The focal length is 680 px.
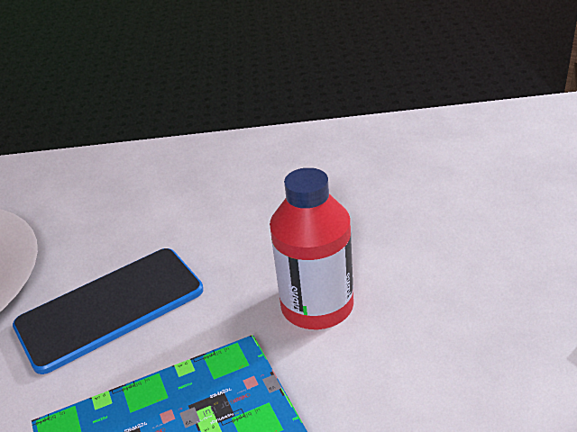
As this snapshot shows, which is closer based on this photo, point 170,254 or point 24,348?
point 24,348

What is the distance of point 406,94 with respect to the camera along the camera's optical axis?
231.3 centimetres

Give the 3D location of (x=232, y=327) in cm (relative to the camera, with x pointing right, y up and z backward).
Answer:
(-4.3, -8.5, -52.4)

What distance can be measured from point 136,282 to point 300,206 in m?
0.18

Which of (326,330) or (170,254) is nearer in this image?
(326,330)

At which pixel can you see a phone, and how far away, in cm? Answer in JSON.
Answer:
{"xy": [105, 310], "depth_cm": 53.9}

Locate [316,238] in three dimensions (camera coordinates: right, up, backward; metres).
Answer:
(0.019, -0.015, -0.464)

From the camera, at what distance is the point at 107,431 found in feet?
1.45

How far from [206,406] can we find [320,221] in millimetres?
144

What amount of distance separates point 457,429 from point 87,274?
0.33 metres

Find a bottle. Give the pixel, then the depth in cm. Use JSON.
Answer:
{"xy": [312, 252], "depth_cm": 46.7}

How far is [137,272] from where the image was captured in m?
0.57

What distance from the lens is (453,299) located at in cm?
52.7

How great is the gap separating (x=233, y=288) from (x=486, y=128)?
33.3cm

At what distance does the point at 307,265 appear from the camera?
47.5 centimetres

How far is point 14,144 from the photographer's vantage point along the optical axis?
2.29 meters

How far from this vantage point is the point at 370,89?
93.17 inches

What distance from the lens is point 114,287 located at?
1.834ft

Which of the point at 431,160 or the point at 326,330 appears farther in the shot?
the point at 431,160
